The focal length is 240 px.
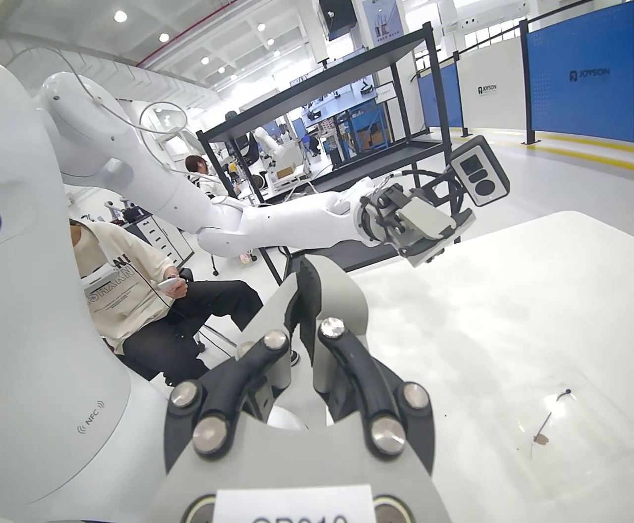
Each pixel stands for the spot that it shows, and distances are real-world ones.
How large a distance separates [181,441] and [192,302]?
87.7 cm

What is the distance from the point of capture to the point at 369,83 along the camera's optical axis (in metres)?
2.078

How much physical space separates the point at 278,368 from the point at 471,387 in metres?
0.331

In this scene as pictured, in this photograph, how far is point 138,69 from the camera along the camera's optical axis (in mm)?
3072

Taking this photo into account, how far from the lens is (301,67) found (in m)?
4.213

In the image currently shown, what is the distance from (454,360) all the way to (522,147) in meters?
2.046

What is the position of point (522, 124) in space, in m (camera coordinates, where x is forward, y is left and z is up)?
(1.576, -1.421, 0.848)

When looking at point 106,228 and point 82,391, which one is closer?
point 82,391

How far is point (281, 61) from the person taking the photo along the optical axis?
4208 mm

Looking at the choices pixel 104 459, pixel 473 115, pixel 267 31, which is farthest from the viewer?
pixel 267 31

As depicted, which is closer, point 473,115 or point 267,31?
point 473,115

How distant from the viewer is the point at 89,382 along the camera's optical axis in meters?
0.272

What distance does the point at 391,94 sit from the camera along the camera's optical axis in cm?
207.9

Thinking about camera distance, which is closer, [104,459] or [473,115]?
[104,459]

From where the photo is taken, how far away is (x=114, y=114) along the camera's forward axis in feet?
1.059

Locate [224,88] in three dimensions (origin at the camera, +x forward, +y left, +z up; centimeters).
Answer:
(452.6, 167.6, 303.7)

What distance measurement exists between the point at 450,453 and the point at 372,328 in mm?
200

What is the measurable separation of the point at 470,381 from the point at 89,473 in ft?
1.524

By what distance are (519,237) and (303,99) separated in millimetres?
728

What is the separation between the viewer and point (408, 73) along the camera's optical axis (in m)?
1.995

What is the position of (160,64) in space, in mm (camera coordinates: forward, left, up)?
(3328, 2173, 2637)

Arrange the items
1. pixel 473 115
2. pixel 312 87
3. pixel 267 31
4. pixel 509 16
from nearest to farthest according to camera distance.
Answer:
pixel 312 87, pixel 473 115, pixel 509 16, pixel 267 31

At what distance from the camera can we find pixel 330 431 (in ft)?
0.195
